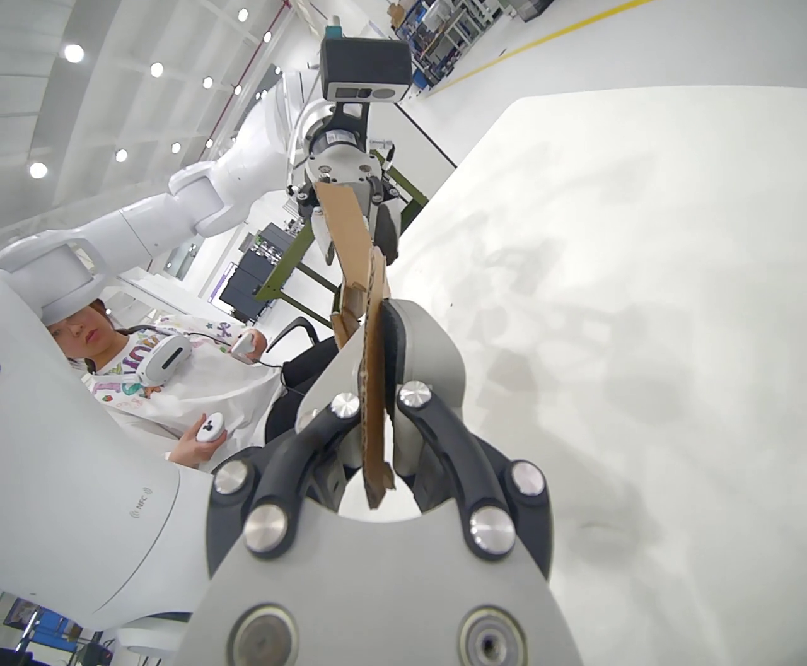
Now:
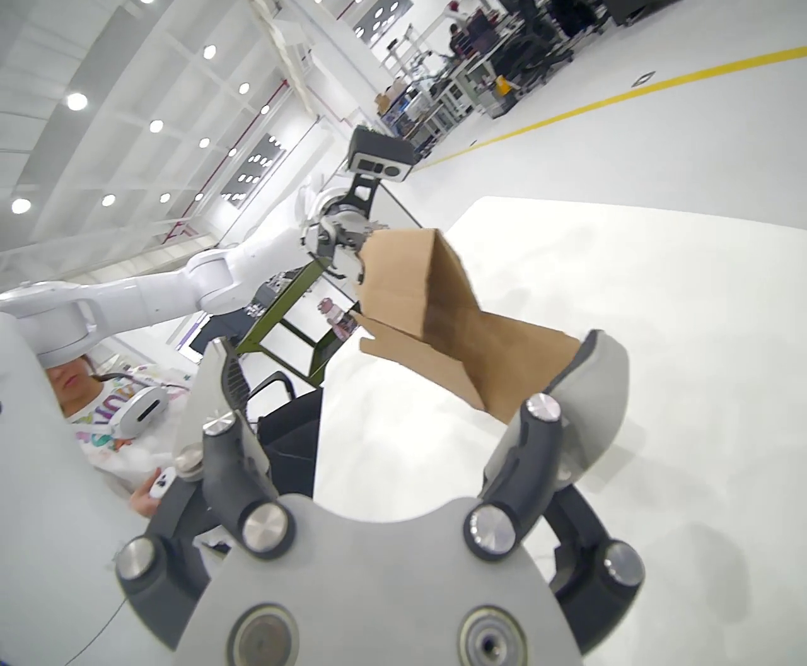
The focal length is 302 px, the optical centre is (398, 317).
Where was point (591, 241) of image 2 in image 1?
[663, 131]
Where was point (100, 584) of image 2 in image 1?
[123, 531]
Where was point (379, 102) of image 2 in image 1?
[393, 13]
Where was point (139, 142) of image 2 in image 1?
[142, 89]
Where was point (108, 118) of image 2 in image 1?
[108, 66]
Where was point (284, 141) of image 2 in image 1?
[291, 72]
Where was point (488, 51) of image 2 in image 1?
out of view
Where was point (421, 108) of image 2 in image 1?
[441, 16]
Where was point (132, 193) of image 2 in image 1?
[143, 145]
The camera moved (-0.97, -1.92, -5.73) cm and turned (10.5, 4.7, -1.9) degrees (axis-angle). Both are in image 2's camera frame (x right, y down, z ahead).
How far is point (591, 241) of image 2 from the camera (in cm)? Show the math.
Same point in image 1: (663, 131)
Lens distortion: too large to triangulate
Depth by eye ~ 36.0 cm
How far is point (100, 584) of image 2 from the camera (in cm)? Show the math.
Same point in image 1: (123, 531)
Lens distortion: too large to triangulate
Depth by eye ~ 30.0 cm
